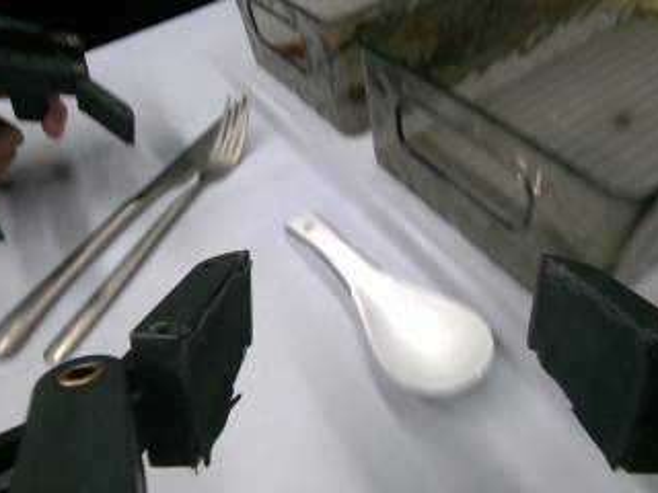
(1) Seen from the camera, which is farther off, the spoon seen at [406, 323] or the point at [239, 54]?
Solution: the point at [239, 54]
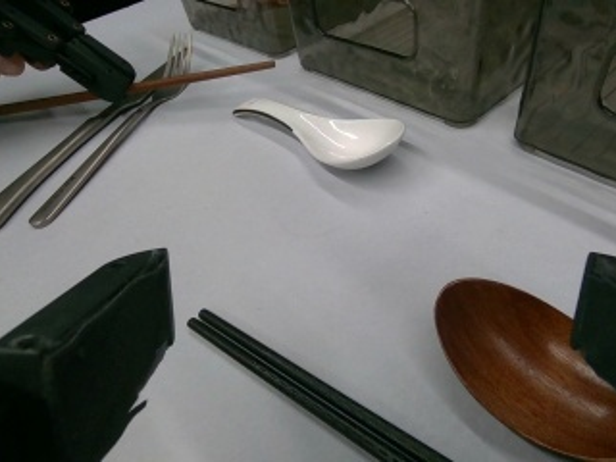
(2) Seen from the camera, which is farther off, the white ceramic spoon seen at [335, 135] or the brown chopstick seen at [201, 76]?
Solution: the brown chopstick
